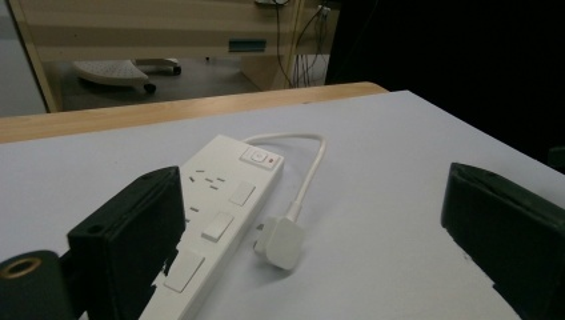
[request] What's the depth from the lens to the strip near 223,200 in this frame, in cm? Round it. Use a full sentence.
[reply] In camera coordinates, the strip near 223,200 has a depth of 26 cm.
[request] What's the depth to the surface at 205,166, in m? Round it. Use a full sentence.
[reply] The camera sees the surface at 205,166 at a depth of 0.29 m.
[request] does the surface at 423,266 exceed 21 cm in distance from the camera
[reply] Yes.
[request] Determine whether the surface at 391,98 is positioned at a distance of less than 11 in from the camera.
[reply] No.
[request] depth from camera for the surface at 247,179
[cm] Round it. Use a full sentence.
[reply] Seen from the camera, the surface at 247,179 lies at a depth of 29 cm.
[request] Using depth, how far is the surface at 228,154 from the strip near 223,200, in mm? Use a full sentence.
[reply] Going straight from the surface at 228,154 to the strip near 223,200 covers 70 mm.
